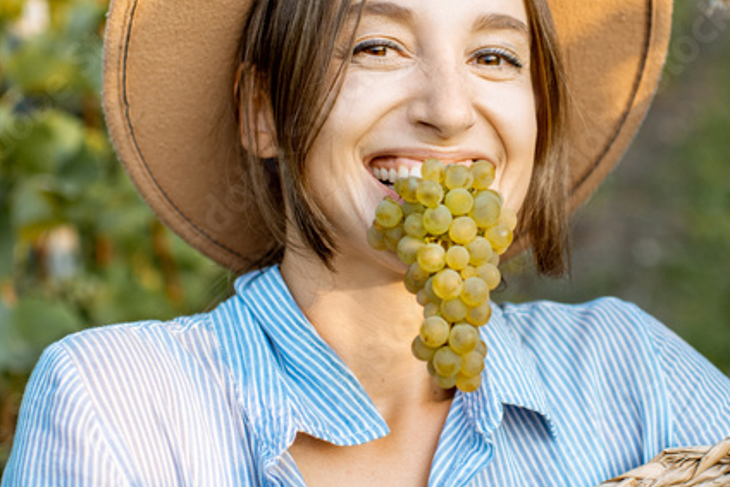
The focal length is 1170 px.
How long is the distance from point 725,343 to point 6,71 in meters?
3.65

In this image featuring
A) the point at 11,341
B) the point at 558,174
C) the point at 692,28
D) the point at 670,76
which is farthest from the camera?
the point at 692,28

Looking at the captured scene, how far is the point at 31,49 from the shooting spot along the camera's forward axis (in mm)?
3045

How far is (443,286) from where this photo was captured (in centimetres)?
159

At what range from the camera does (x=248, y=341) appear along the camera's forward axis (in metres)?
1.97

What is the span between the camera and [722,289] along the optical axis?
20.6 ft

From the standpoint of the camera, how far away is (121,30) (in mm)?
2054

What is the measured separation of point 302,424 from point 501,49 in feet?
2.25

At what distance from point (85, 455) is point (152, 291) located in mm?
1821

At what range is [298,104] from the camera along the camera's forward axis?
74.2 inches

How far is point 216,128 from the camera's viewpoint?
227 centimetres

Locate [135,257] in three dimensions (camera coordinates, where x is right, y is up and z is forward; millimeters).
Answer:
(-751, -40, 3911)

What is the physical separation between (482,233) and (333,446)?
52 cm

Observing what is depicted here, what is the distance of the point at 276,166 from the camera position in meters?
2.16

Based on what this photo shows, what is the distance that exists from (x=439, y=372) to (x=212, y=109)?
0.84 metres

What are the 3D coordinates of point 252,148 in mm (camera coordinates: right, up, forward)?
(-202, 172, 2118)

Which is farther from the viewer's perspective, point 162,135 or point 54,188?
point 54,188

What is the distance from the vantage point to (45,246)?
11.7 ft

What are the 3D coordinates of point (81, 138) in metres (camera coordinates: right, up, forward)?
(-0.72, 0.27, 3.02)

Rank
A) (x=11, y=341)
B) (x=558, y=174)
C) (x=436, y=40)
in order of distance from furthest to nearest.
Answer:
(x=11, y=341)
(x=558, y=174)
(x=436, y=40)

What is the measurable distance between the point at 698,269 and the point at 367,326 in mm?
5127

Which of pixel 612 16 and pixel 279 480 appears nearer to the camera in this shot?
pixel 279 480
